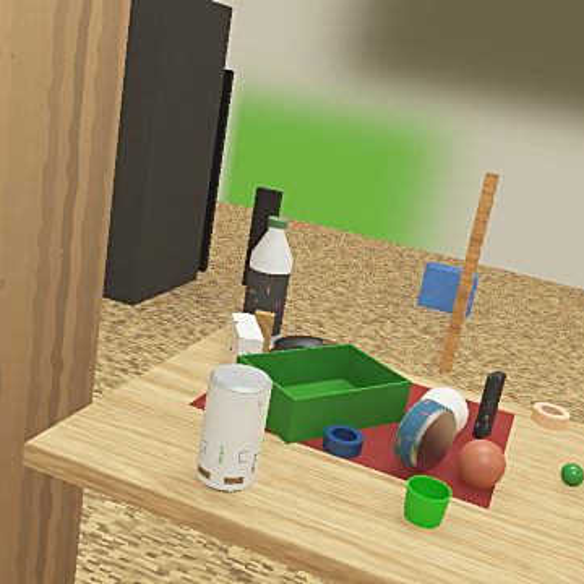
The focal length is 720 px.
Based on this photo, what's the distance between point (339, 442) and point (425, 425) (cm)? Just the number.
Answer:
10.8
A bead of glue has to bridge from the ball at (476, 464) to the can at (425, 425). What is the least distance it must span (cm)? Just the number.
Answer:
1.8
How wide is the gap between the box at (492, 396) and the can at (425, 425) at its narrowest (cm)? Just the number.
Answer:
9.7
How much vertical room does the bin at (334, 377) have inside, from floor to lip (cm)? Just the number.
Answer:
5.6
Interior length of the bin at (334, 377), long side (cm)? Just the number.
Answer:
19.0
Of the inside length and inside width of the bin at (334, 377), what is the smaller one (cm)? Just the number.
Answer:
13.0
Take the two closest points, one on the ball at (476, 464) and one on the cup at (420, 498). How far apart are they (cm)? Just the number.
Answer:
6.5
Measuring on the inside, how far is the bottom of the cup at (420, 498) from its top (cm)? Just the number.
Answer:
3.3
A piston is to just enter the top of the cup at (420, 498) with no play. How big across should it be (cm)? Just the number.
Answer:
4.5
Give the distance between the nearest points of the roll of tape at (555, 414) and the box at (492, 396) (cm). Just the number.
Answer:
11.0
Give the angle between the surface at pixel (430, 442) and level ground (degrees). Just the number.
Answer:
90
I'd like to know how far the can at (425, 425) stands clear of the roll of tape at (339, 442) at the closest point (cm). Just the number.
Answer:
4.0
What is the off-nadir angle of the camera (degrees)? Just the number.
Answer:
73
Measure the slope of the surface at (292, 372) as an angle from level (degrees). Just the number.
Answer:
90
